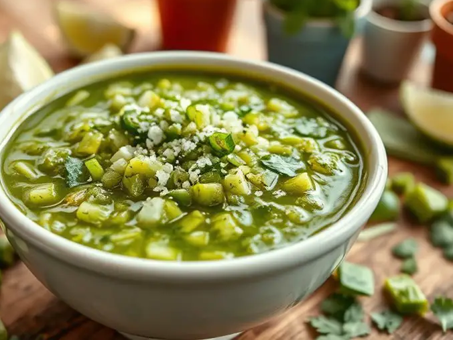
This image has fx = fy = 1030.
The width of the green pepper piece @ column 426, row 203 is 0.6 in.
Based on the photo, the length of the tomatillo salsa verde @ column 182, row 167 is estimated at 5.2 in.
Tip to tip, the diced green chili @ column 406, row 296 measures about 0.8 in.
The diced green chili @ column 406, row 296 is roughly 0.5 in across.
